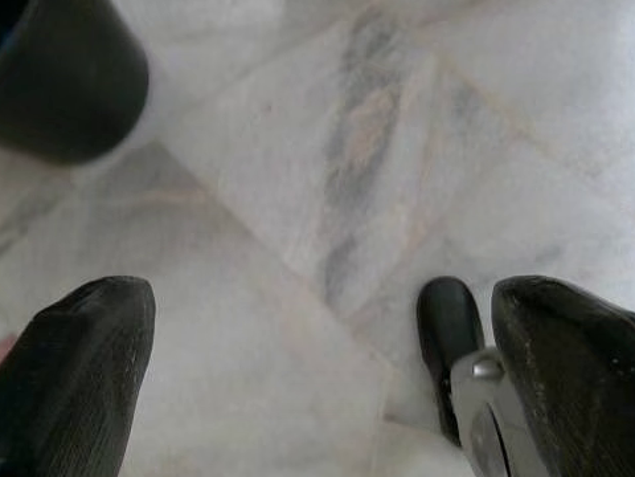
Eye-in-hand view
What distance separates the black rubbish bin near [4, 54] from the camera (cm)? 45.9 cm
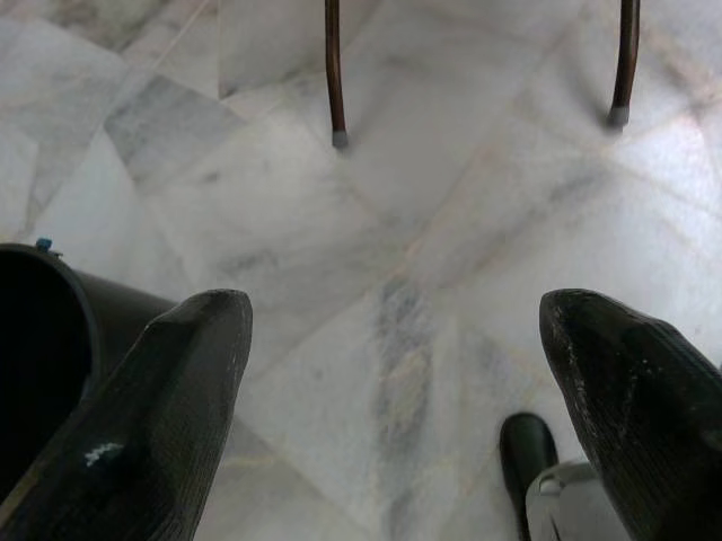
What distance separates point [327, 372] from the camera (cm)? 69.3 cm
